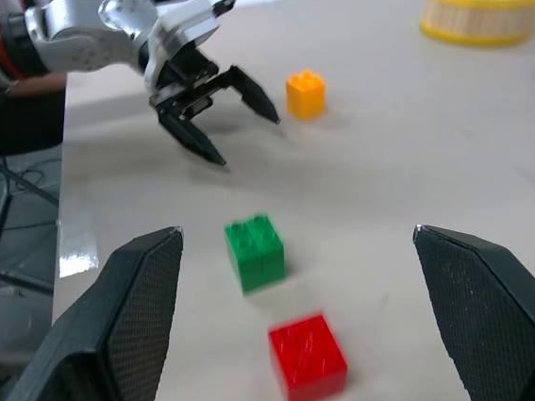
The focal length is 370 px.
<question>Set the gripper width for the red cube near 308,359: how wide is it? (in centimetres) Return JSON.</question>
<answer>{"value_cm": 3.1}</answer>
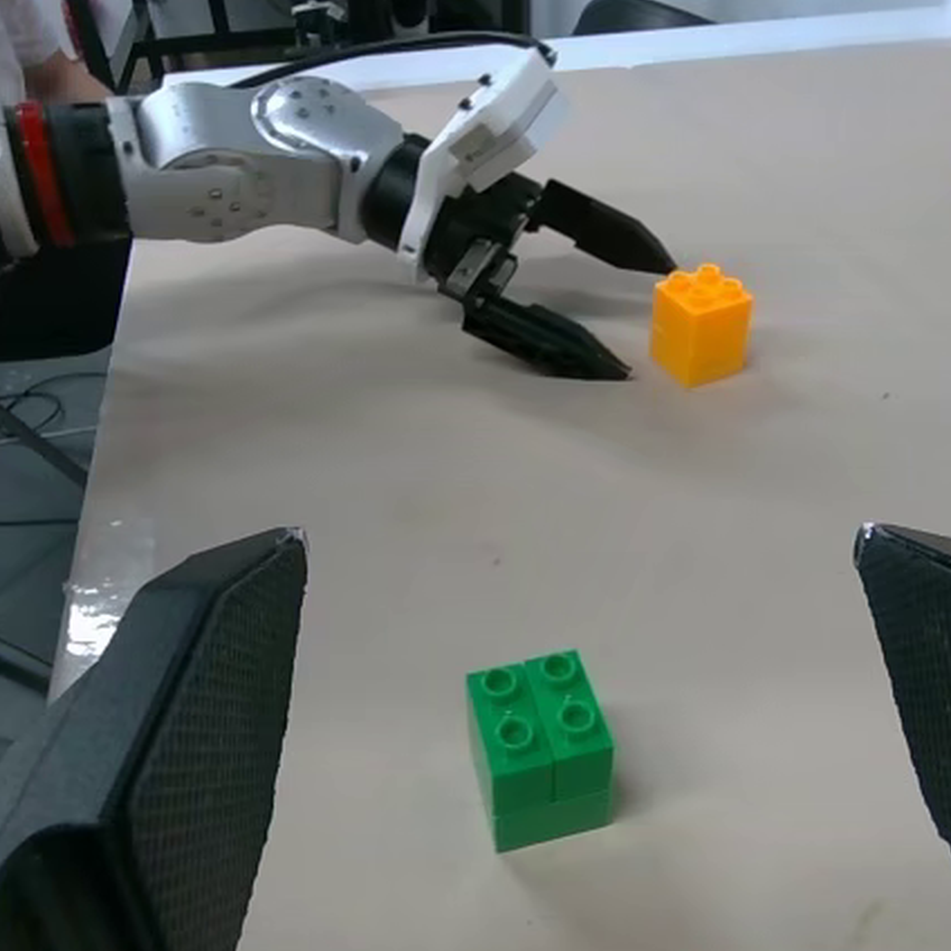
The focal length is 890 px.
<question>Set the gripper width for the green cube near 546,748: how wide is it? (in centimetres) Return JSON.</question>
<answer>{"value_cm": 3.3}</answer>
